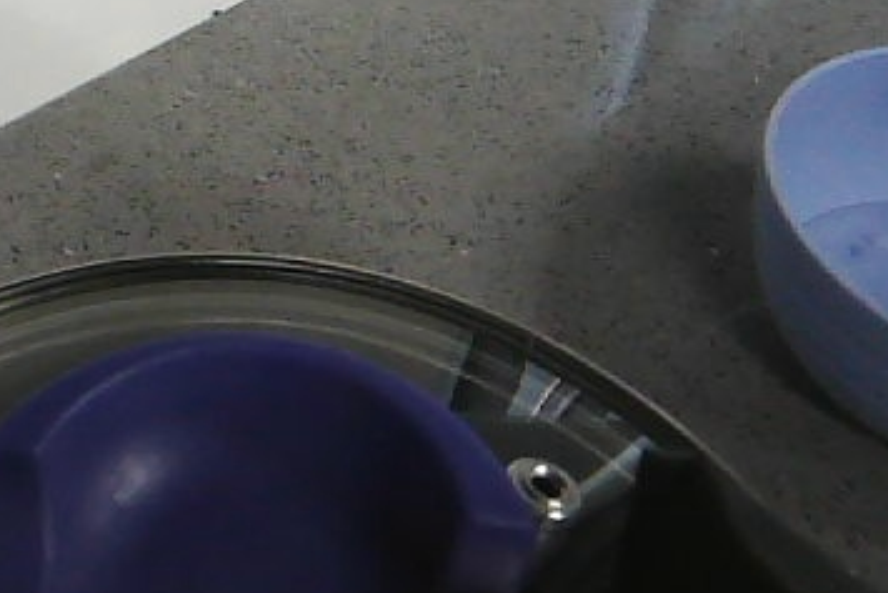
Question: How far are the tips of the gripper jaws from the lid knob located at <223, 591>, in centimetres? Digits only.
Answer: 0.7

